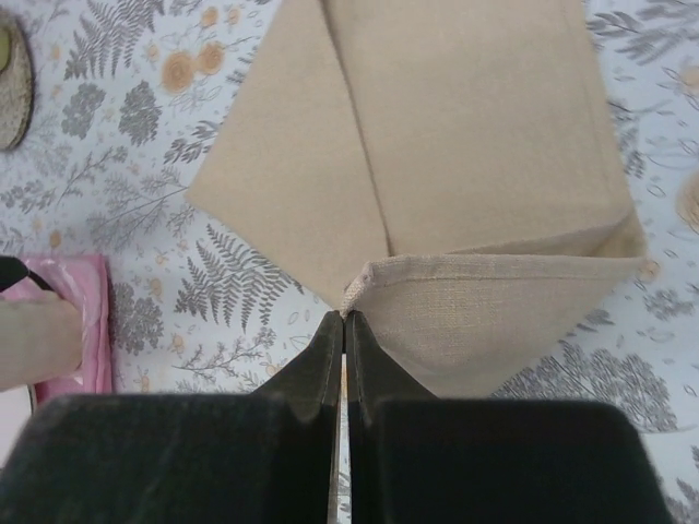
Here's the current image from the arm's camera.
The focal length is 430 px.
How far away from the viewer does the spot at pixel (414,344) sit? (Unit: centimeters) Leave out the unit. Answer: 17
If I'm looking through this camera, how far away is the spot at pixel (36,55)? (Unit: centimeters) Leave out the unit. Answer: 49
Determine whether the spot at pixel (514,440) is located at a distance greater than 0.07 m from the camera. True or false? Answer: false
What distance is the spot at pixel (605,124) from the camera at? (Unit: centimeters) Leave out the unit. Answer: 26
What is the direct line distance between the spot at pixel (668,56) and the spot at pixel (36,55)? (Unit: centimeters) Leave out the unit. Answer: 61
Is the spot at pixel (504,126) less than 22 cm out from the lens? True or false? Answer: false
